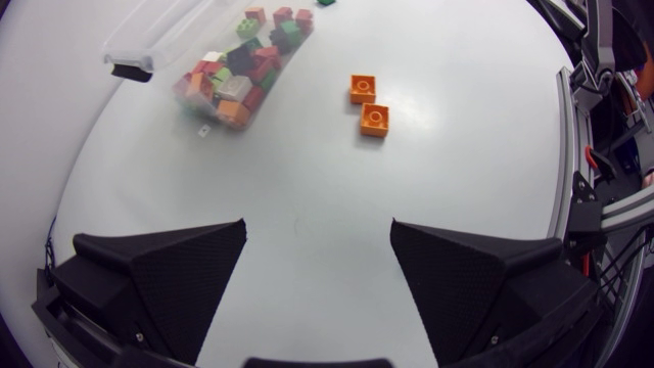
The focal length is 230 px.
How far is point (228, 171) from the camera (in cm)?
27.7
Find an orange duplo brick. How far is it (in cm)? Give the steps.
Pixel: (373, 111)
Endpoints: (361, 118), (389, 121)
Size in the image = √((389 - 361)² + (121 - 118)²) = 28 px
Actual size ≈ 3.3 cm
Depth = focal length × actual size / size in the image = 230 × 3.3 / 28 = 27.1 cm
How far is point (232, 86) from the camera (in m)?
0.223
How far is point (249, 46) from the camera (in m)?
0.215
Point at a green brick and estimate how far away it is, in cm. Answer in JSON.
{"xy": [248, 27], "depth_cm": 19.6}
